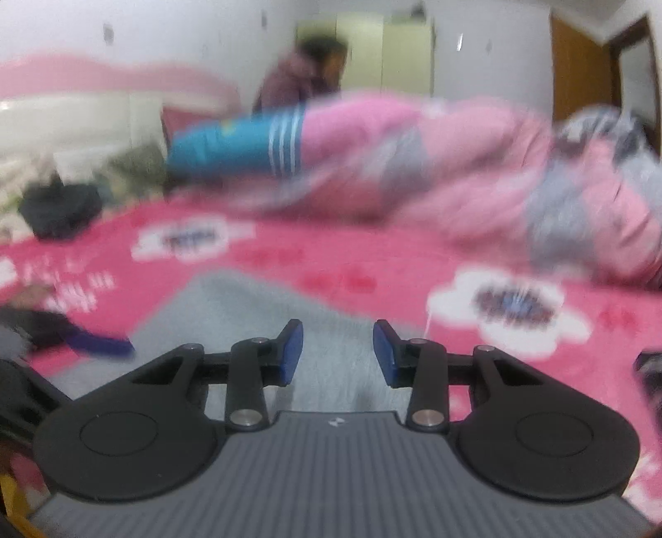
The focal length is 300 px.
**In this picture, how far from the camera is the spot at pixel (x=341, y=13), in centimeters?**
224.9 centimeters

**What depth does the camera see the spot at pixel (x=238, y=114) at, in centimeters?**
156.5 centimeters

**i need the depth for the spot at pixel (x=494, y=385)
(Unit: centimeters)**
6.3 centimeters

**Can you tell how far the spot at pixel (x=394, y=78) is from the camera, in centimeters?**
199.9 centimeters

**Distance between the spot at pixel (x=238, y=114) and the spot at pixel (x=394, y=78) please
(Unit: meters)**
1.202 meters

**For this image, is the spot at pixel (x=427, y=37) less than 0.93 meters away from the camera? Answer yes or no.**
No

